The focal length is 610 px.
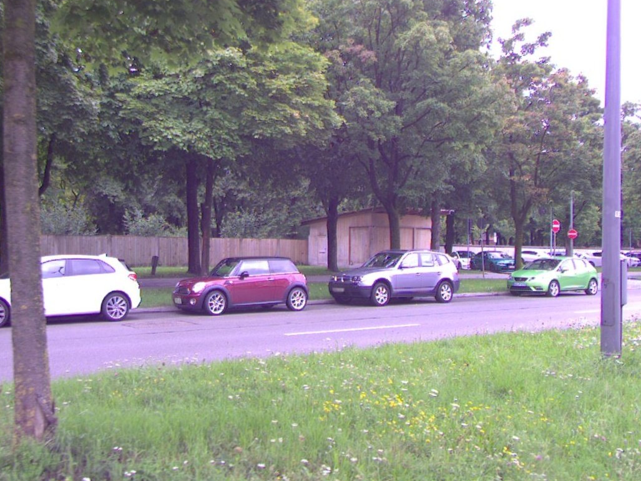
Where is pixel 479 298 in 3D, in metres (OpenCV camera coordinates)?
(4.79, 1.71, 19.91)

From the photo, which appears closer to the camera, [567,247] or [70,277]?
[70,277]

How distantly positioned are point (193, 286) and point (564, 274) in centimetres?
1549

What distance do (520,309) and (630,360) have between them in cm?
936

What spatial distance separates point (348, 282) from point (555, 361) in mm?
11512

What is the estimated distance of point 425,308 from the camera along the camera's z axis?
15.7 meters

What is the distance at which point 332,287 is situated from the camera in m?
18.8

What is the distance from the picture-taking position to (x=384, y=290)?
1859 cm

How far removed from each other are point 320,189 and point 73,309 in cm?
1868

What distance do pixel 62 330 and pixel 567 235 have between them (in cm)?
4129

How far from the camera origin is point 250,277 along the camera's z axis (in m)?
15.7

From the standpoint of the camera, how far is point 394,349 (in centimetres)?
740

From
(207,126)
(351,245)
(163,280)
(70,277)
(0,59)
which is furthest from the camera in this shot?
(351,245)

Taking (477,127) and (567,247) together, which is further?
(567,247)

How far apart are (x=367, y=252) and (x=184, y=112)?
2130 cm

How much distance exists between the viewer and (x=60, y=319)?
12791 mm

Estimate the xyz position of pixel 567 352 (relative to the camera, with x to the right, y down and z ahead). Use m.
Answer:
(2.69, 1.19, 7.30)

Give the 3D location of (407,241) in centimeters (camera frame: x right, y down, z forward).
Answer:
(564, 6, 4215)

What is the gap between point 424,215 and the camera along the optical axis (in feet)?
141

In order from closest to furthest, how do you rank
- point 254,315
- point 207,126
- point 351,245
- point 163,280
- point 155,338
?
point 155,338 → point 254,315 → point 207,126 → point 163,280 → point 351,245

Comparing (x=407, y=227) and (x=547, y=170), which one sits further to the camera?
(x=407, y=227)

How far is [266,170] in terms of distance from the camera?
108 feet

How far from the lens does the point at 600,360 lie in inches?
263
